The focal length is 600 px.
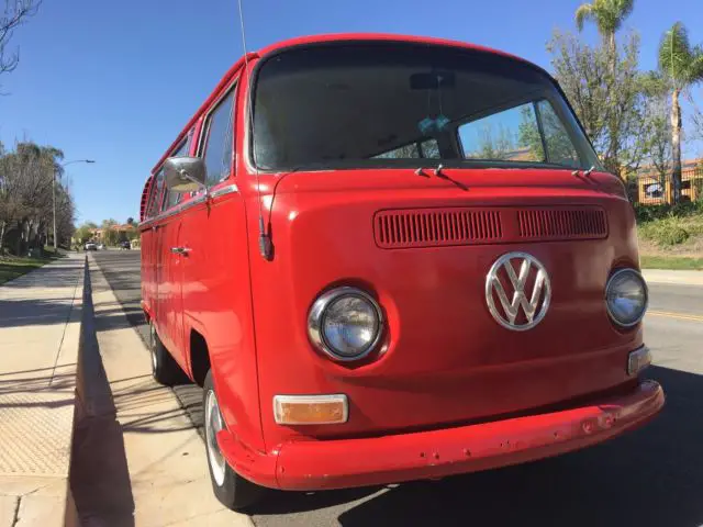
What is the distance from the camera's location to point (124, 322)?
11039 mm

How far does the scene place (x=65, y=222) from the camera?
6994 cm

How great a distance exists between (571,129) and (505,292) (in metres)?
1.45

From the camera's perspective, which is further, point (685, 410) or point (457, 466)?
point (685, 410)

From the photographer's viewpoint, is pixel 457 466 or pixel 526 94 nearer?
pixel 457 466

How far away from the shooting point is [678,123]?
25875 millimetres

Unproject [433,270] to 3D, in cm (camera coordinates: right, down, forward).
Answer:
(33, 3, 243)

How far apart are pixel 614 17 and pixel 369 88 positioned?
28.0m

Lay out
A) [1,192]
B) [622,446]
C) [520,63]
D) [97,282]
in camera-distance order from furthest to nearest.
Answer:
1. [1,192]
2. [97,282]
3. [622,446]
4. [520,63]

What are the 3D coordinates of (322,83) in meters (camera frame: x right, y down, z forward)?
(-0.14, -0.89, 2.96)

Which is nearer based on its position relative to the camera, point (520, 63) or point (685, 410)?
point (520, 63)

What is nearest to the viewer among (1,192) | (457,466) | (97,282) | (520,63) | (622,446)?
(457,466)

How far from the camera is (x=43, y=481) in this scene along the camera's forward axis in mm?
3354

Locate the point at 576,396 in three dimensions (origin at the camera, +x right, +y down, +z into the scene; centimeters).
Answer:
(103, 61, 273)

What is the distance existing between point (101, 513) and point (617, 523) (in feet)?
9.40

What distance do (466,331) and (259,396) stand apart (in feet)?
2.91

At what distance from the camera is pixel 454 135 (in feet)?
10.8

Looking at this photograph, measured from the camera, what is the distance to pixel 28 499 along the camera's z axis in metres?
3.14

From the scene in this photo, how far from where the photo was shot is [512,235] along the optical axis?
2.57 metres

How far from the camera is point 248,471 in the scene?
242 cm

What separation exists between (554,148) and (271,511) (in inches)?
102

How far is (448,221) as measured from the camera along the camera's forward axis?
249 centimetres

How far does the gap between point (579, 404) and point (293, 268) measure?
1.47 meters
